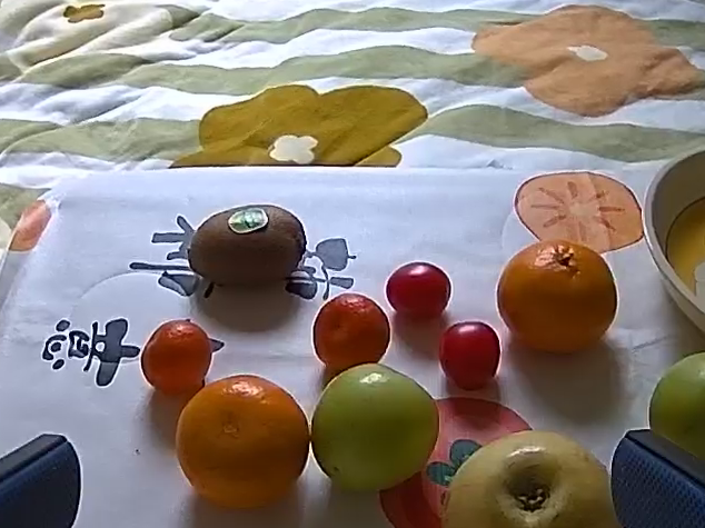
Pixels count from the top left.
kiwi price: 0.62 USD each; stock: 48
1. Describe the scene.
Various round fruits in orange, red, green, yellow and brown are spread over a white printed surface. Behind them is a cloth with large flowers and wavy green stripes. Part of a bowl shows at the right edge, and dark gripper fingers show in the lower corners.
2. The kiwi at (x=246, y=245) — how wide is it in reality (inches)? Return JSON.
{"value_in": 1.8}
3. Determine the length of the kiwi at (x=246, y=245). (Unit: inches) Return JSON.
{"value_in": 2.7}
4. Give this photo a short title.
Assorted Fruit on Patterned Cloth
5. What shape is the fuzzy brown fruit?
Oval, like an egg
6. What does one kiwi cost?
One kiwi costs 0.62 USD.
